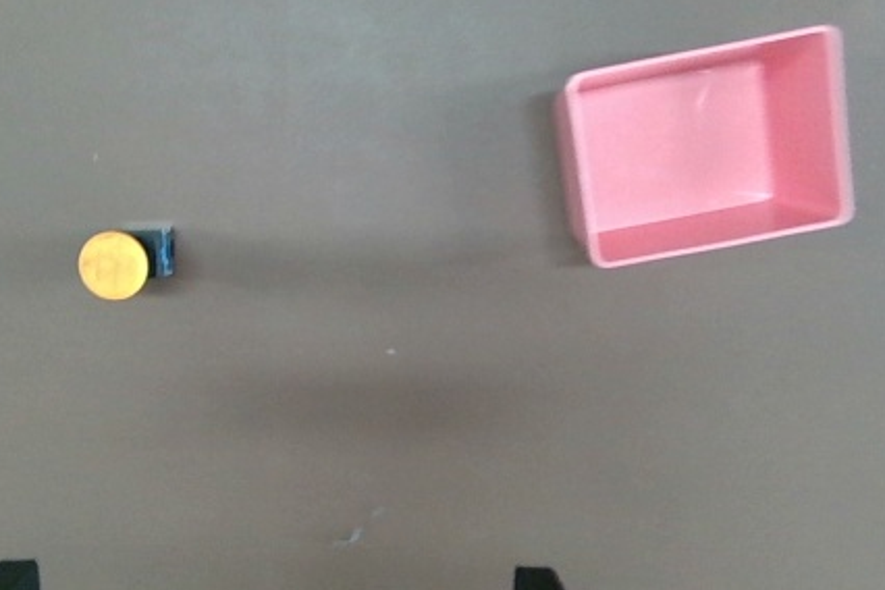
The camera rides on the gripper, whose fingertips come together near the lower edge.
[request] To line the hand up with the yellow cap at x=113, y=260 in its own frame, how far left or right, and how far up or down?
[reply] left by 11.2 cm, up by 4.5 cm
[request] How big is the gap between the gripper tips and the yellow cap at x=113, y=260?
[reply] 31.9 cm
